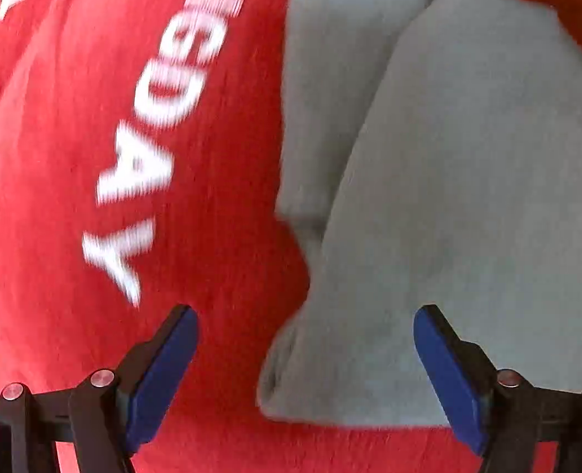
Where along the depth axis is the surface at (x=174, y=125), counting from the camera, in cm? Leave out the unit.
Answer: 15.5
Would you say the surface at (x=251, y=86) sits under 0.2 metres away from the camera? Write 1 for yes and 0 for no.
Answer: 1
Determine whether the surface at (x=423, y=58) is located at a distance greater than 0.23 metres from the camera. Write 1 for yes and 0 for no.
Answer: 0
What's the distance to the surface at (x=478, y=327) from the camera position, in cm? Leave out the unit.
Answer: 14.1
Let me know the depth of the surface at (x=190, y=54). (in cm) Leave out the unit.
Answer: 15.8
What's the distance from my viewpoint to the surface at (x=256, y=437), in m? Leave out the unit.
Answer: 0.157
